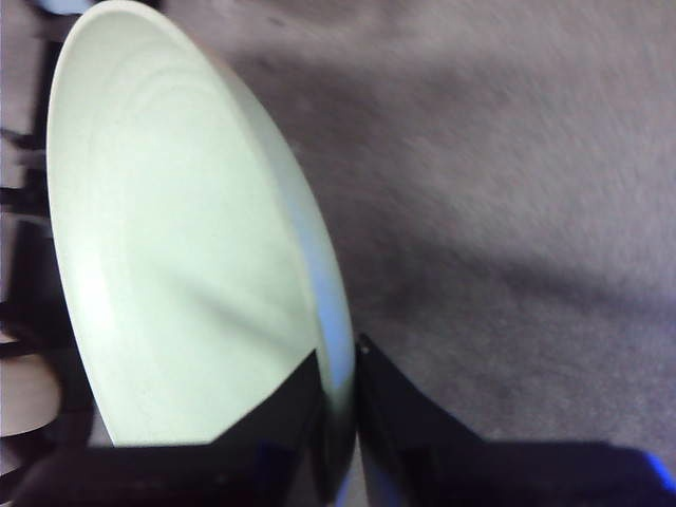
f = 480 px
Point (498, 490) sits 52 millimeters from the camera.
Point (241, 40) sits 286 millimeters from the camera.
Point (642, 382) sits 182 millimeters from the camera.
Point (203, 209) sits 172 millimeters from the camera.
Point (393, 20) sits 237 millimeters from the camera.
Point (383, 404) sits 91 millimeters from the camera.
